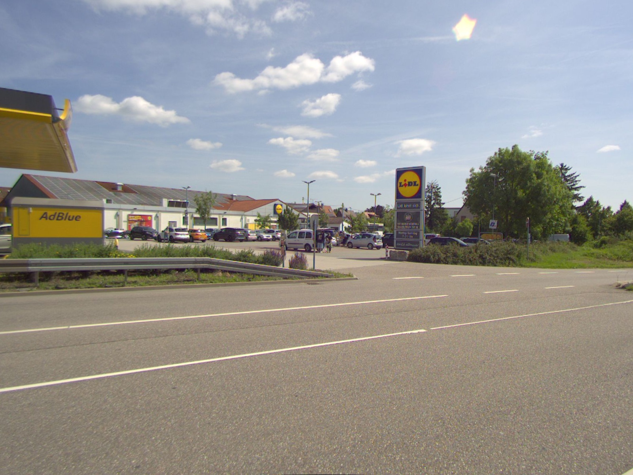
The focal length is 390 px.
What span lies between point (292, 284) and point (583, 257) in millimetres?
26410

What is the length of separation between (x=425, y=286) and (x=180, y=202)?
59.2 meters

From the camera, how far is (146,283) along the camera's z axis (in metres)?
10.9

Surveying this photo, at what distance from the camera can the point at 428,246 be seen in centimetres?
2387

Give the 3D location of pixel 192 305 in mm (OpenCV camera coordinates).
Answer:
(-2673, 1401, 8434)

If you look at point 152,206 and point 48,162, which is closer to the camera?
point 48,162

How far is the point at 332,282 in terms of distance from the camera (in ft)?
41.4

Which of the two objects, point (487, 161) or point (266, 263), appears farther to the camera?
point (487, 161)

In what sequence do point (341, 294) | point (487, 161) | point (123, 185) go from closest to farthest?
point (341, 294) → point (487, 161) → point (123, 185)

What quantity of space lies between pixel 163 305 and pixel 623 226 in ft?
209

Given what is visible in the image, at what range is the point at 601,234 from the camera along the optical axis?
168ft

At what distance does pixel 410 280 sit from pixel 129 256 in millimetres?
8657

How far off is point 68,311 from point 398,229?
71.8ft

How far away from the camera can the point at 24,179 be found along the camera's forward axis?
198 ft

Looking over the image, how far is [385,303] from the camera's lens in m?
8.69

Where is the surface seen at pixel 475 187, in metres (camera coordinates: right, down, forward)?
(13.34, -4.06, 32.35)

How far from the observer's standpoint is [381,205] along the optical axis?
5176 centimetres

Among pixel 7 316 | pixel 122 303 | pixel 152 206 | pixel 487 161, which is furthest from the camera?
pixel 152 206

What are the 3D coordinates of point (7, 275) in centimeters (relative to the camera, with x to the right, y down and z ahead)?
(-851, 100, 1095)

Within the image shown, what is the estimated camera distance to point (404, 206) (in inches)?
1036

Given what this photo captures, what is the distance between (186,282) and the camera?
11.4 metres

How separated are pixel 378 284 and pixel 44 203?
47.7 feet

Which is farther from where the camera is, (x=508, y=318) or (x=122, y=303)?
(x=122, y=303)
